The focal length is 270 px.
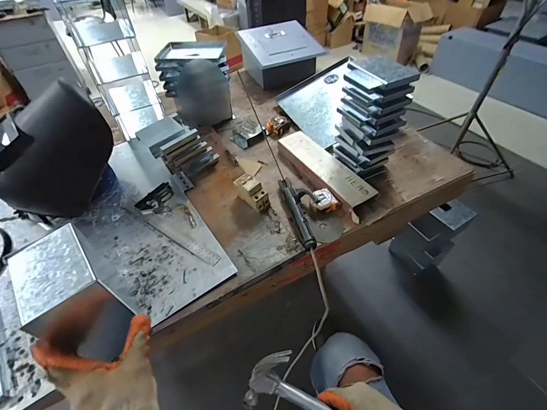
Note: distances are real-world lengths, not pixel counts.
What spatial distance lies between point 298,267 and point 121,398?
14.69 inches

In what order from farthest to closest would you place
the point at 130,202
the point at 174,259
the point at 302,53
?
the point at 302,53
the point at 130,202
the point at 174,259

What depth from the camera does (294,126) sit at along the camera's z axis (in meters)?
0.865

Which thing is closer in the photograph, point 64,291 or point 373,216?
point 64,291

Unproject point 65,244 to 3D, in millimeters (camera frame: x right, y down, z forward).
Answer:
(-285, 55, 377)

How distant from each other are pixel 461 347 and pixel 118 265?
4.009 feet

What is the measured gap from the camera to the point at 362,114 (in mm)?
602

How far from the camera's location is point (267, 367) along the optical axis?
1.580ft

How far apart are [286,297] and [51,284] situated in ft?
3.040

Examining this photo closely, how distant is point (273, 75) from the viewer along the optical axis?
3.377ft

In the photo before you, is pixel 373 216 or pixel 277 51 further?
pixel 277 51

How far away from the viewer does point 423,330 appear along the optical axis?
1.055 meters

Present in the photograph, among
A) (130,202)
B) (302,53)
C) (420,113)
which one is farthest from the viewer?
(420,113)

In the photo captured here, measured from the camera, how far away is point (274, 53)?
40.11 inches

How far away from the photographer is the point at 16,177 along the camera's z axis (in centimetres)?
54.8

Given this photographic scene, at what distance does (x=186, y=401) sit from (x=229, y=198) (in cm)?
84.6

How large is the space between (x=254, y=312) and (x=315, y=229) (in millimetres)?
699

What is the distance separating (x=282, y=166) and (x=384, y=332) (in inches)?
31.94

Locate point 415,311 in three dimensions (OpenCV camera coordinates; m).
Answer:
(0.557, 0.415, 1.073)

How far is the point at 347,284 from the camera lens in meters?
1.164

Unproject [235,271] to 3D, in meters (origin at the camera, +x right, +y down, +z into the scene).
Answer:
(-0.073, 0.129, 0.531)

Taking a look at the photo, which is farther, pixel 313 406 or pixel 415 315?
pixel 415 315

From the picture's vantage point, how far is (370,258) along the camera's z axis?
119.4 centimetres
